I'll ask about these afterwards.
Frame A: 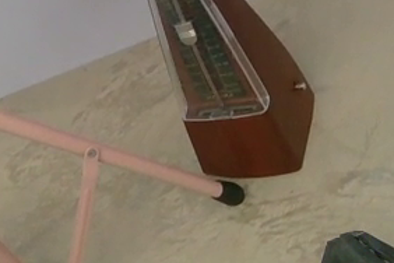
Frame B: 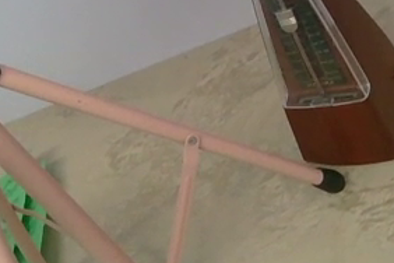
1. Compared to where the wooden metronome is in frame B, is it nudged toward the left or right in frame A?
left
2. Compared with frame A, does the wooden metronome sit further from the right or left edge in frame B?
left
